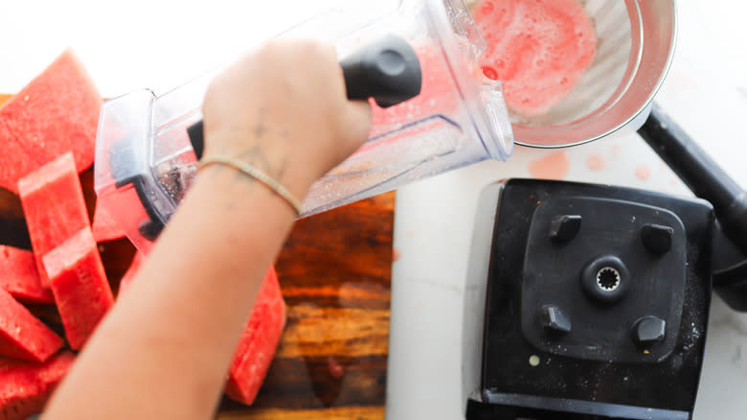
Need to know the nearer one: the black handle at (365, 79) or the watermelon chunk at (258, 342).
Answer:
Measured from the camera, the closer of the black handle at (365, 79) and the watermelon chunk at (258, 342) is the black handle.
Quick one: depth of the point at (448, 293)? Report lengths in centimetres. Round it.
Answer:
The point at (448, 293) appears at a camera distance of 72 centimetres.
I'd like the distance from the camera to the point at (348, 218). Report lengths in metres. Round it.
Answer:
The point at (348, 218) has a depth from the camera of 0.68 metres.
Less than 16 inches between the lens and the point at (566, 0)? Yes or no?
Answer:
No
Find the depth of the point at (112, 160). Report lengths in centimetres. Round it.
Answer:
Looking through the camera, the point at (112, 160) is about 44 centimetres away.
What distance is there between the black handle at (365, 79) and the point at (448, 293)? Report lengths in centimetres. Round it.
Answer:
As the crow flies, the black handle at (365, 79) to the point at (448, 293) is 39 centimetres.
